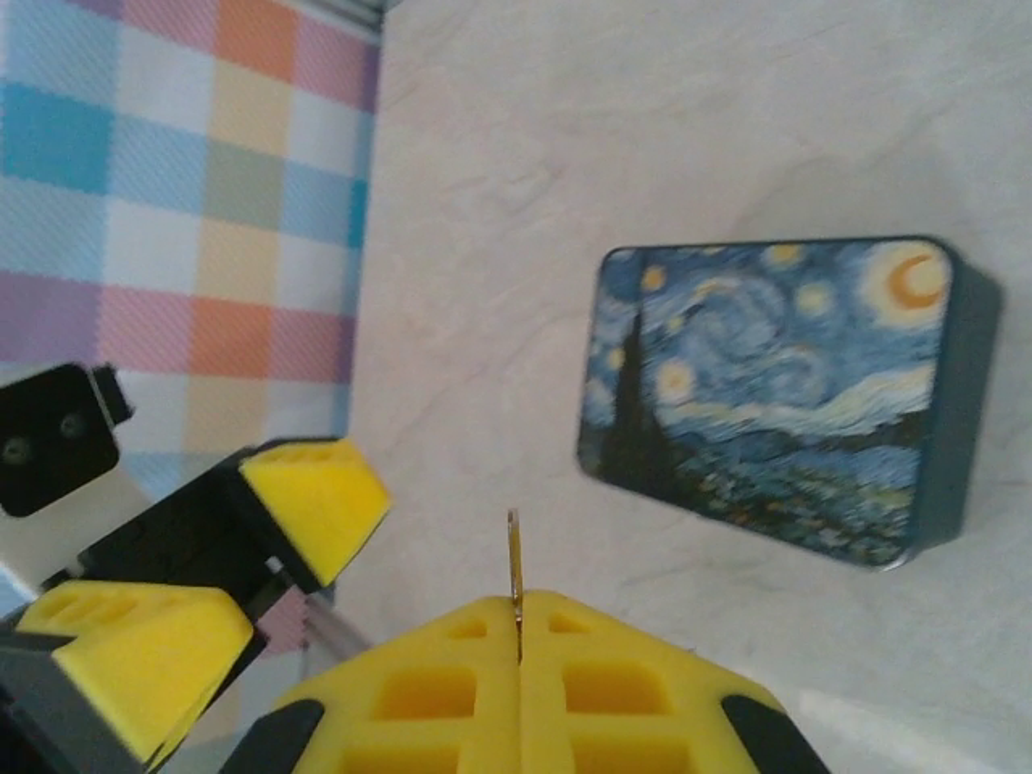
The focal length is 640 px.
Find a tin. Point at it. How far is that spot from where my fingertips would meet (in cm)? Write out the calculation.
Where the fingertips would meet: at (518, 628), depth ≈ 9.3 cm
Tin: at (774, 395), depth ≈ 27.4 cm
Ahead = object depth − fingertip depth = 27.4 − 9.3 = 18.1 cm
Right of the fingertips ≈ 11.4 cm
Down from the fingertips ≈ -3.2 cm
Straight-line distance = √(ahead² + right² + down²) = √(18.1² + 11.4² + (-3.2)²) = 21.6 cm
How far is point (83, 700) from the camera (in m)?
0.147
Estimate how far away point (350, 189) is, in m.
0.800
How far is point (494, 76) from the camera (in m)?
0.560
